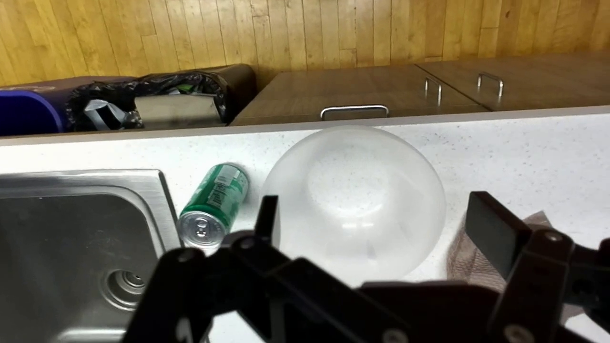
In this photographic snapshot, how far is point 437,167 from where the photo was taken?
438 millimetres

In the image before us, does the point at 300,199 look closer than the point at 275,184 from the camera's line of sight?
No

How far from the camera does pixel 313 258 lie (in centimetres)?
43.3

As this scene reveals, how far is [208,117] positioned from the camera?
841mm

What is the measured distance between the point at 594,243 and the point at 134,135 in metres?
0.63

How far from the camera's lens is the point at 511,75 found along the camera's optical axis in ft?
2.68

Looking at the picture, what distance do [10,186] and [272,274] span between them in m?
0.57

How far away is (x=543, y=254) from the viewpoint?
0.320ft

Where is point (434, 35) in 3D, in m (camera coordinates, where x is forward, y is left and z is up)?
(1.157, -0.419, 0.439)

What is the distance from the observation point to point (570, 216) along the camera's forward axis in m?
0.45

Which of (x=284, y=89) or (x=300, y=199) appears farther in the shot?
(x=284, y=89)

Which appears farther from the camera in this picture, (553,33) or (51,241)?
(553,33)

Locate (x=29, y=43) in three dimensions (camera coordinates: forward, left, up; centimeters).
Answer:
(125.9, 100.7, 44.9)

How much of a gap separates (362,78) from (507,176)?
1.813ft

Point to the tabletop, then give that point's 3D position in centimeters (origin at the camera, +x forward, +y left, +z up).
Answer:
(514,157), at (42.5, -25.2, 1.2)

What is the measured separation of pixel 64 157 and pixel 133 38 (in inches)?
36.27

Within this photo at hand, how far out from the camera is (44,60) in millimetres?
1280

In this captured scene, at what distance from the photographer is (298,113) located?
62.6 centimetres
